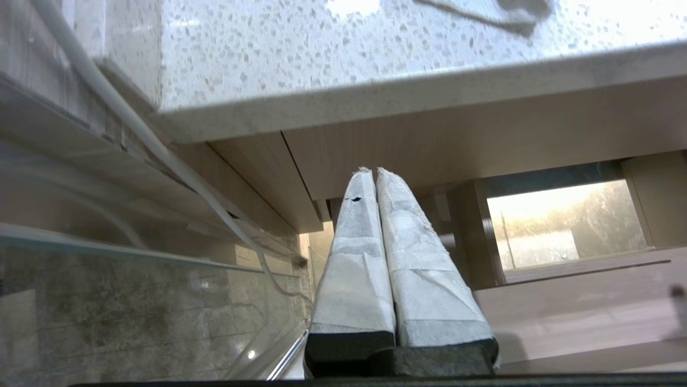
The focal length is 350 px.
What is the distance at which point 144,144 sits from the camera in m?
0.170

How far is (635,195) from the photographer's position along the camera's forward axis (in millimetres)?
716

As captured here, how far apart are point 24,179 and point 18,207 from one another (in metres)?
0.012

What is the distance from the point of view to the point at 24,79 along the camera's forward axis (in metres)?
0.111

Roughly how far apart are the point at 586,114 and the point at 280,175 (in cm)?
29.3

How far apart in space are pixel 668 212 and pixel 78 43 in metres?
0.893

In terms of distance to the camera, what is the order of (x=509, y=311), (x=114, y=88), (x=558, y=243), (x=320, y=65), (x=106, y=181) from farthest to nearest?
(x=558, y=243)
(x=509, y=311)
(x=106, y=181)
(x=320, y=65)
(x=114, y=88)

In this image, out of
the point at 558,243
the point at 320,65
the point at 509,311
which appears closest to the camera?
the point at 320,65

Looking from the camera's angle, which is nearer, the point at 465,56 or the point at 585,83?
the point at 465,56

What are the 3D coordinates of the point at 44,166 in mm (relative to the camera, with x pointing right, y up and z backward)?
(-130, 17, -152)

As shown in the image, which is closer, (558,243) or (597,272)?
(597,272)

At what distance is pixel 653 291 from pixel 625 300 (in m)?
0.063

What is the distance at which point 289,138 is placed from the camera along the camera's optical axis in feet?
0.893

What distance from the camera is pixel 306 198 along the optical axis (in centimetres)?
46.7

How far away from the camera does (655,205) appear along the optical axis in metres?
0.673

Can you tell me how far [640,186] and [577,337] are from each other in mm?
337

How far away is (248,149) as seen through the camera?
28.1 centimetres

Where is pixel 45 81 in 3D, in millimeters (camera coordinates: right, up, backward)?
(-101, 43, -118)

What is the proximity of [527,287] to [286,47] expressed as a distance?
687mm

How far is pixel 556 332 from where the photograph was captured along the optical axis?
2.174 ft

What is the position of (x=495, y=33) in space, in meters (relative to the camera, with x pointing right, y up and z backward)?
(0.078, 0.086, -0.170)

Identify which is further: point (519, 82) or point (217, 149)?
point (217, 149)

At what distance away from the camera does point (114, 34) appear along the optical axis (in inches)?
5.41
